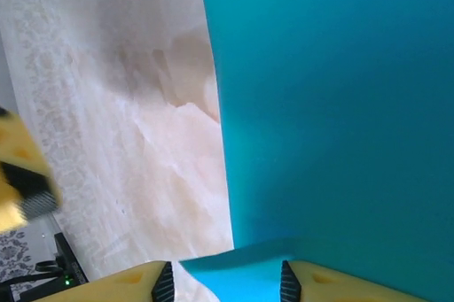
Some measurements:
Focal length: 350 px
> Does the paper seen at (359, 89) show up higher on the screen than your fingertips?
Yes.
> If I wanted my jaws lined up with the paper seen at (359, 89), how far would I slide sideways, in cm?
Maybe 2.6 centimetres to the right.
